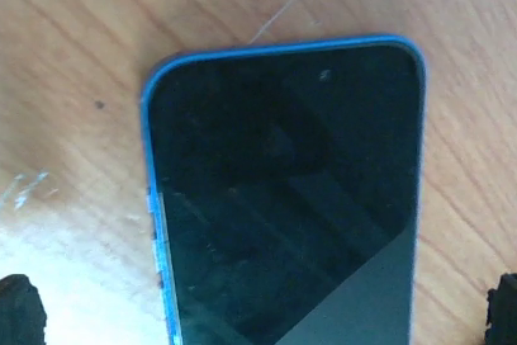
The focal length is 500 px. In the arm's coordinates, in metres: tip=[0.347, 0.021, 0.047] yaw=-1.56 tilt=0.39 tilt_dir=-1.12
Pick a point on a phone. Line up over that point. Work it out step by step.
Phone: pixel (283, 147)
Going straight down, the gripper lands at: (222, 234)
Gap right in the picture: about 0.016 m
Gap up in the picture: about 0.021 m
Picture right, in the arm's axes = (cos(yaw), sin(yaw)) = (cos(-1.56), sin(-1.56)) = (0.011, -1.000)
Picture up, in the arm's axes = (-sin(yaw), cos(yaw)) = (1.000, 0.011)
Move = gap right * picture right + gap up * picture up = 0.016 * (0.011, -1.000) + 0.021 * (1.000, 0.011) = (0.021, -0.016) m
Goal = tip + move = (0.347, 0.021) + (0.021, -0.016) = (0.368, 0.005) m
Distance to move = sqrt(0.021^2 + (-0.016)^2) = 0.026 m
Lined up before moving (within 0.02 m)? 0.026 >= 0.02, so no
